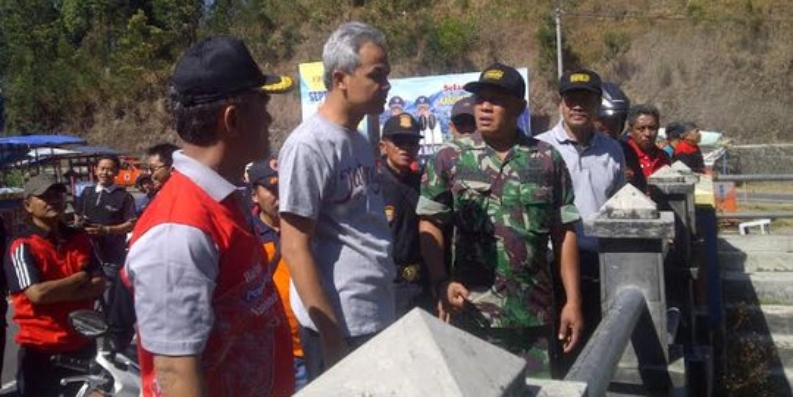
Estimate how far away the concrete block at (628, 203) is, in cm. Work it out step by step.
Endpoints: (599, 210), (657, 209)
Actual size ≈ 24.6 cm
Size in pixels = √((657 - 599)² + (210 - 209)²) = 58 px
Focal length ≈ 860 px
Distance = focal length × actual size / size in pixels = 860 × 24.6 / 58 = 364.8 cm
